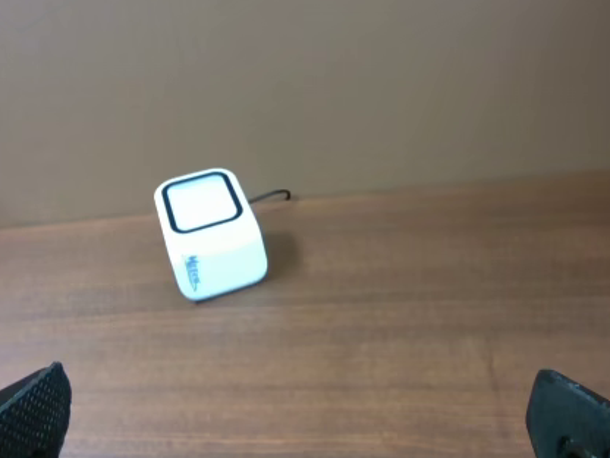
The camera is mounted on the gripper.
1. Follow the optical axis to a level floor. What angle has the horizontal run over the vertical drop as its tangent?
63°.
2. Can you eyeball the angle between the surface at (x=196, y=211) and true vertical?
71°.
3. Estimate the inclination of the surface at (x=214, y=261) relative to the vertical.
7°.
